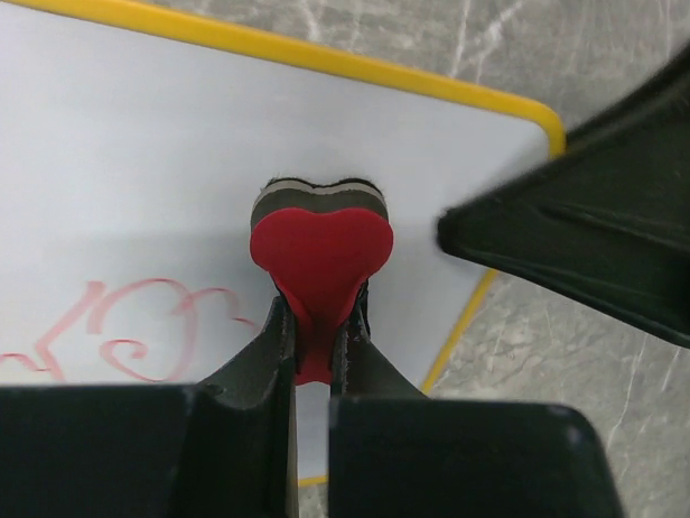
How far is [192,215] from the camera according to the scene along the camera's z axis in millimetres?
128

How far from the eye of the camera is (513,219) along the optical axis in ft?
0.448

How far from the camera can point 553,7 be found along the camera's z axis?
340 millimetres

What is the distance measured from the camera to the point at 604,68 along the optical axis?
36.3cm

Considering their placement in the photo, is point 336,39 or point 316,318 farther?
point 336,39

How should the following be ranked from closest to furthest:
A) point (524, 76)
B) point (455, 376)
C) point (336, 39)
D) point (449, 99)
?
point (449, 99)
point (336, 39)
point (455, 376)
point (524, 76)

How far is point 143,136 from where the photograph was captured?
4.42 inches

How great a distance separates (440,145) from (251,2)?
0.595ft

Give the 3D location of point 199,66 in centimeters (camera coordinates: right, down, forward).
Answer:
(-3.5, -4.7, 10.6)

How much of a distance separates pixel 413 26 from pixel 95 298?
0.850 ft

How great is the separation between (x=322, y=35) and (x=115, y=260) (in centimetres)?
19.9

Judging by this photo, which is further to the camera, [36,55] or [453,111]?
[453,111]

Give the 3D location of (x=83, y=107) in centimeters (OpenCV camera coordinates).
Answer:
(-6.4, -3.7, 10.6)

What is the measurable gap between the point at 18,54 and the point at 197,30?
0.131 ft

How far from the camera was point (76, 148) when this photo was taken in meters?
0.111

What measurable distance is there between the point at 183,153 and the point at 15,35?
4.2 cm

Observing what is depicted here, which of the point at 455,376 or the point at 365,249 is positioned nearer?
the point at 365,249

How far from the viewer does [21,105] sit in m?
0.103

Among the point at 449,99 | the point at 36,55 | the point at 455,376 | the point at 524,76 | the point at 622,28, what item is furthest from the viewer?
the point at 622,28

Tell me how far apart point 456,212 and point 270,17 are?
18.2 cm

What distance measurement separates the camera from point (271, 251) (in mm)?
113

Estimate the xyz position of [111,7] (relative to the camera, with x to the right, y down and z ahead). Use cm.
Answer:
(-5.1, -5.5, 9.5)

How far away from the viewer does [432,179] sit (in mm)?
137
